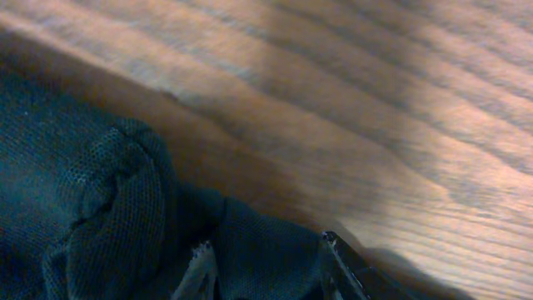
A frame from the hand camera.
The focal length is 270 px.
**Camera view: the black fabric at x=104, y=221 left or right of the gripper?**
Left

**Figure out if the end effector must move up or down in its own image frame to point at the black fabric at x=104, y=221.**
Up

